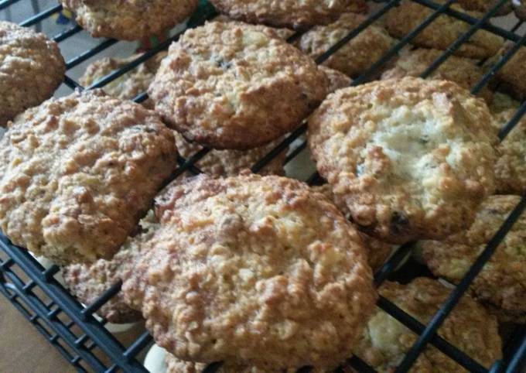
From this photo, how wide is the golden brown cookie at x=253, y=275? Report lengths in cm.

6.8 centimetres.

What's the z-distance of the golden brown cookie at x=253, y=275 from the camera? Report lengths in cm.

25.3 centimetres.

